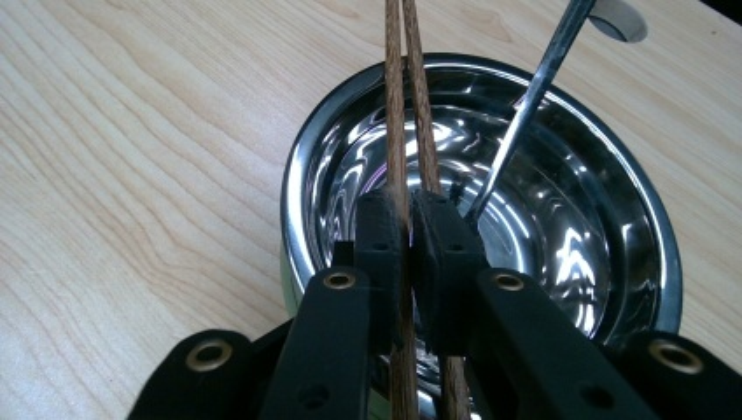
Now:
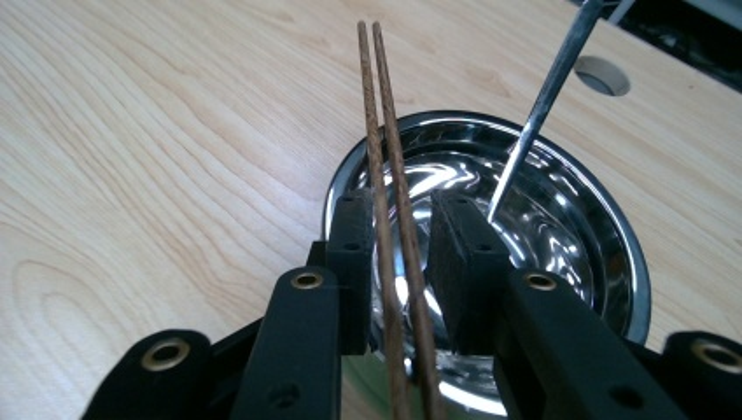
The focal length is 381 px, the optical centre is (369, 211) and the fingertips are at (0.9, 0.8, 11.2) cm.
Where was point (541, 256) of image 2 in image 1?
[551, 239]
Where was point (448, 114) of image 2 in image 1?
[443, 59]
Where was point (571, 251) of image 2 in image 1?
[587, 233]
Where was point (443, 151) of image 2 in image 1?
[436, 105]
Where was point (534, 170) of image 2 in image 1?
[546, 130]
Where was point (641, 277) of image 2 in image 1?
[672, 266]
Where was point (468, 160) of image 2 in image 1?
[466, 116]
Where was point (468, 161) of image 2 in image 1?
[466, 118]
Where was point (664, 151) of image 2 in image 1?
[682, 106]
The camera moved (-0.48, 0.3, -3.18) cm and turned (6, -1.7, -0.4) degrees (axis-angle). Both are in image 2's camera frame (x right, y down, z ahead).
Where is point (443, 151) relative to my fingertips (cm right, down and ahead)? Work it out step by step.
Match in image 1: (436, 105)
Lens distortion: small
Without the rotation = (436, 105) rotated by (-6, 1.7, 0.4) degrees = (447, 147)
Parallax in x = 447 - 443 = 4 px, too small to triangulate
Estimated depth ≈ 19.1 cm
Right of the camera = (x - centre x) · depth / focal length = (443 - 369) · 19.1 / 381 = 3.7 cm
Down from the camera = (y - centre y) · depth / focal length = (151 - 211) · 19.1 / 381 = -3.0 cm
Offset = (right, down, depth) - fingertips = (3.7, -3.0, 19.1) - (0.9, 0.8, 11.2) = (2.8, -3.8, 7.9) cm
Between the fingers? no
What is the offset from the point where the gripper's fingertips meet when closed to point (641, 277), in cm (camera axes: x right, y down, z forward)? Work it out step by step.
Match in image 1: (672, 266)
Lens distortion: small
Without the rotation = (672, 266) rotated by (-6, 1.7, 0.4) degrees = (697, 312)
Parallax in x = 697 - 641 = 56 px
Pixels from centre = 697 - 369 = 328 px
Depth = (focal length · move right - pixels from centre · move ahead) / parallax = (381 · (-0.48) - 328 · (-3.18)) / 56 = (-182.88 - (-1043.04)) / 56 = 860.16 / 56 = 15.4 cm
Right of the camera = (x - centre x) · depth / focal length = (641 - 369) · 15.4 / 381 = 11.0 cm
Down from the camera = (y - centre y) · depth / focal length = (277 - 211) · 15.4 / 381 = 2.7 cm
Offset = (right, down, depth) - fingertips = (11.0, 2.7, 15.4) - (0.9, 0.8, 11.2) = (10.1, 1.9, 4.2) cm
Between the fingers? no
